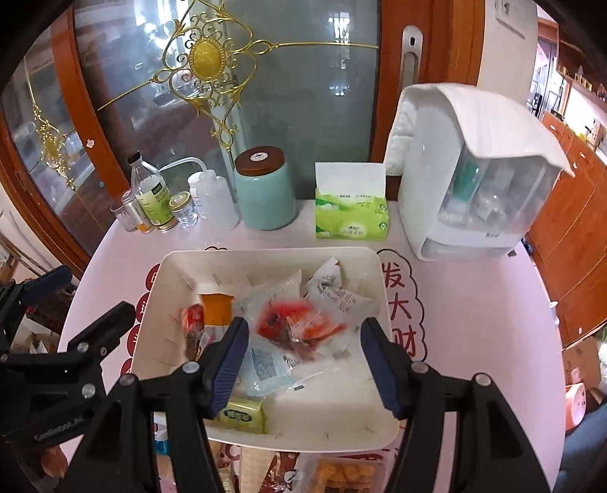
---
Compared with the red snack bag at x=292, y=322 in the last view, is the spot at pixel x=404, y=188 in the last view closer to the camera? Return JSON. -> {"result": false}
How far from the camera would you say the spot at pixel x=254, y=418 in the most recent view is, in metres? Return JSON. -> {"result_m": 0.237}
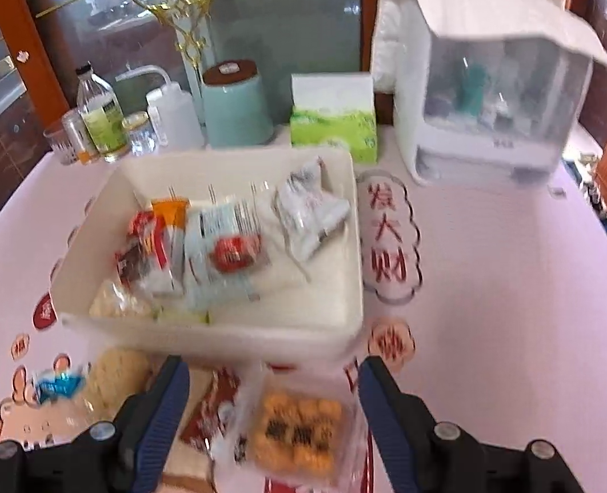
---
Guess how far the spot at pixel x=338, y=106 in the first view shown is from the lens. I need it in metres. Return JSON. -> {"result_m": 0.353}
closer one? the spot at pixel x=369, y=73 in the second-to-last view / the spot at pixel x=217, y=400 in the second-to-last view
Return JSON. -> {"result": "spot at pixel x=217, y=400 in the second-to-last view"}
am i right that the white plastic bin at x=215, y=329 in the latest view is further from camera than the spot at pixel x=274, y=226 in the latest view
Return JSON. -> {"result": false}
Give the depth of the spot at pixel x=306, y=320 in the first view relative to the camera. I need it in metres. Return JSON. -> {"result_m": 0.278}
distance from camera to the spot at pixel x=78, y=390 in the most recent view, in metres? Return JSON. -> {"result_m": 0.270}
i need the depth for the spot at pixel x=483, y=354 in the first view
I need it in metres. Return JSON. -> {"result_m": 0.270}
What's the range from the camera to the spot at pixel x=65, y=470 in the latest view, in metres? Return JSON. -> {"result_m": 0.054}
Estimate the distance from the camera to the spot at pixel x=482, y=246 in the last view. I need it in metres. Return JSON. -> {"result_m": 0.413}
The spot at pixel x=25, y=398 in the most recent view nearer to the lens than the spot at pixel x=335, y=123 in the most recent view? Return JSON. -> {"result": true}
